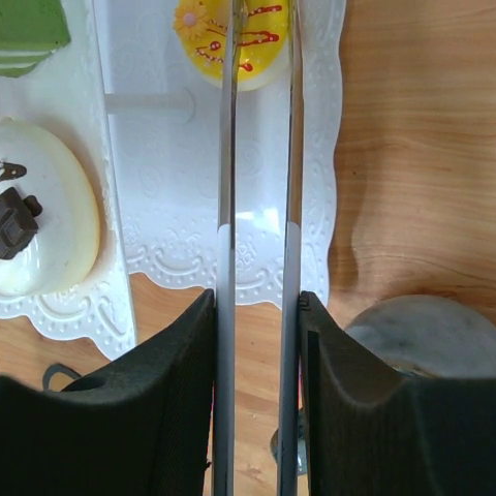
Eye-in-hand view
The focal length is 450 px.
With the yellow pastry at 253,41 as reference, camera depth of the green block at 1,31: closer.
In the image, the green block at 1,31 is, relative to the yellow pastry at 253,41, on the left.
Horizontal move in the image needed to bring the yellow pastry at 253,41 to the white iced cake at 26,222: left.
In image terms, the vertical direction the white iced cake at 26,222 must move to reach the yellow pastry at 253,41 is up.
